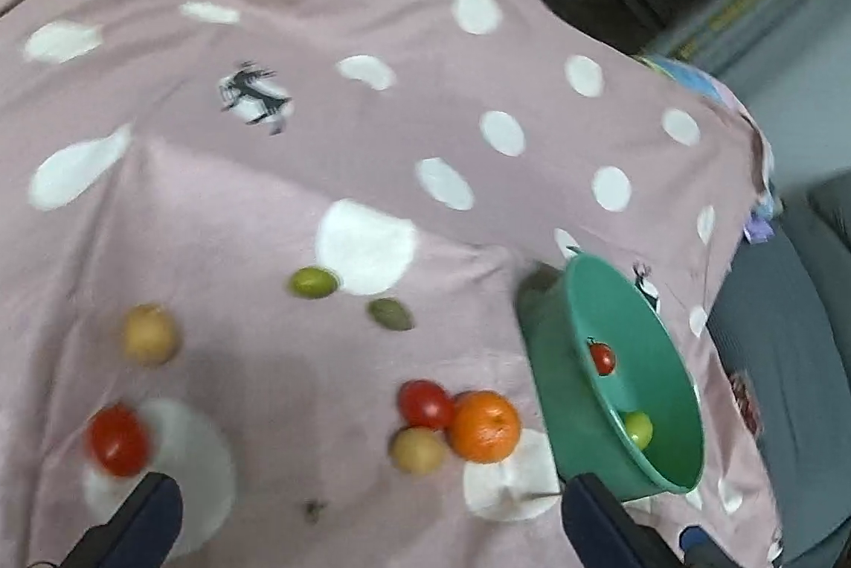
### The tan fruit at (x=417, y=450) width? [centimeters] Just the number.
3.2

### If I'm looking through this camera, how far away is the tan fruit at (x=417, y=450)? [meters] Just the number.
0.234

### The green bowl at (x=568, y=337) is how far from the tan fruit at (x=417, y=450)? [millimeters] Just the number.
124

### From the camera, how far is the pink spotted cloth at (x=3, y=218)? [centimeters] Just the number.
17.7

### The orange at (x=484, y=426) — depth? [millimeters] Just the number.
252

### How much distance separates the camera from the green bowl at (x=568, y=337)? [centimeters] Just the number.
27.3

